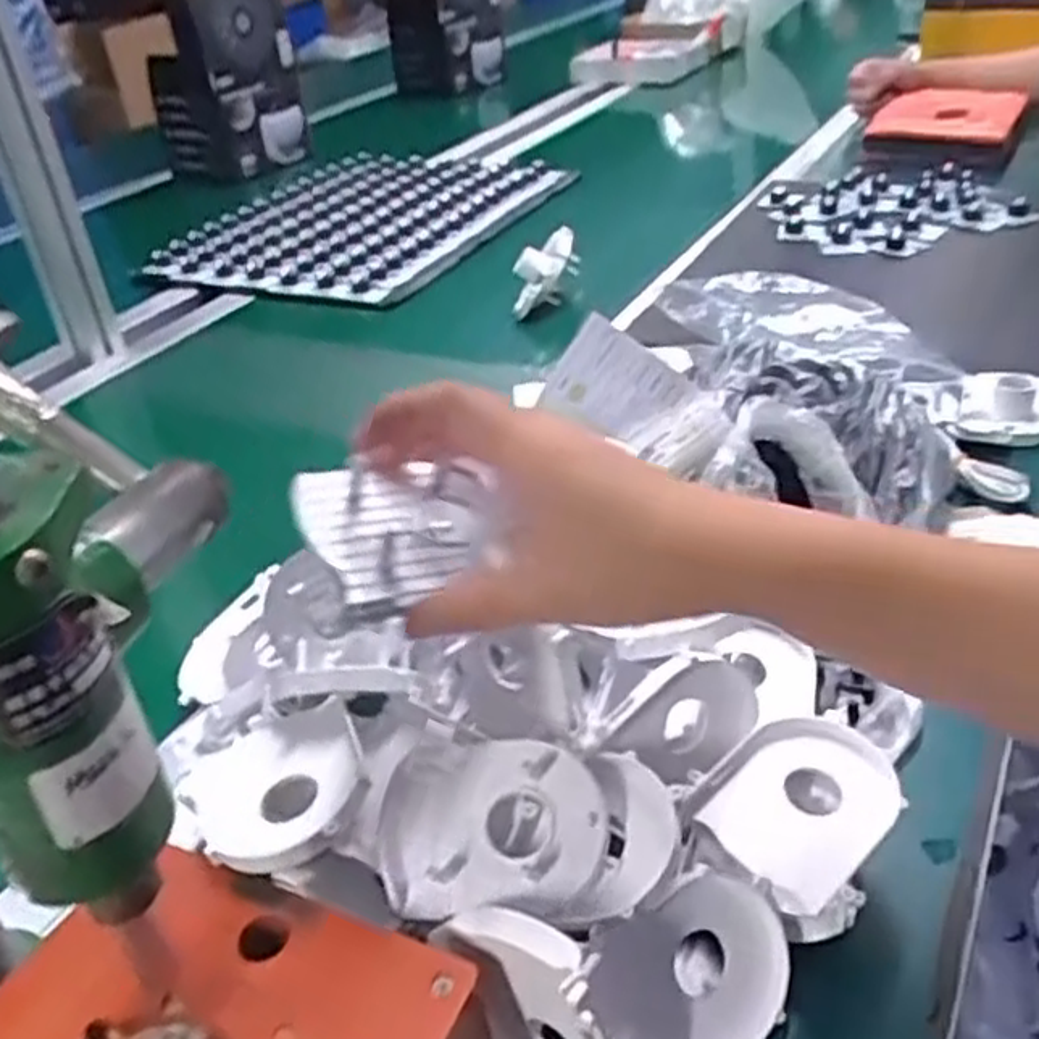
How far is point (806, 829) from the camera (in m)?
0.401
